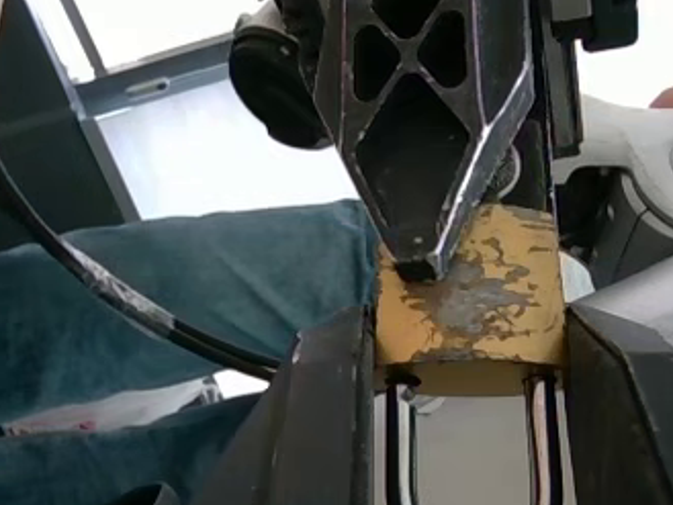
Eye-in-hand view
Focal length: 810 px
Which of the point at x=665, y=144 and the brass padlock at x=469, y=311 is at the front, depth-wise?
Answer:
The brass padlock at x=469, y=311
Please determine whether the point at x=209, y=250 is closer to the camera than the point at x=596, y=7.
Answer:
Nope
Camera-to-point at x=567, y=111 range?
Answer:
0.159 m
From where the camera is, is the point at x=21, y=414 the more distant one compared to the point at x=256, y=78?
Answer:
Yep
